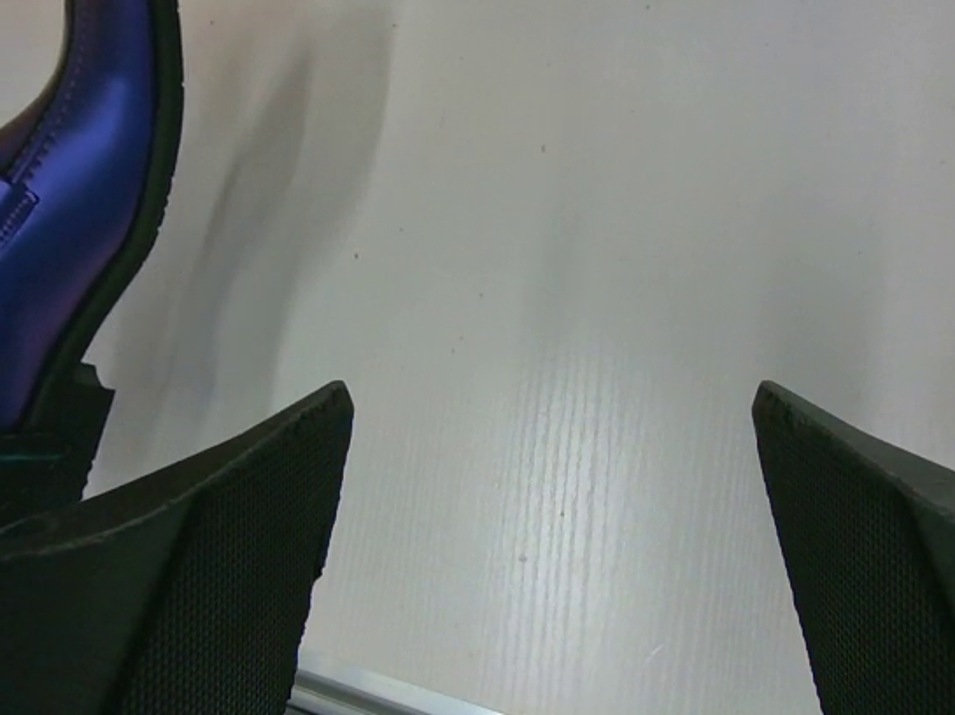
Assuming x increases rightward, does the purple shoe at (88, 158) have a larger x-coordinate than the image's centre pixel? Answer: no
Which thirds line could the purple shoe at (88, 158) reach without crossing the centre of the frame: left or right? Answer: left
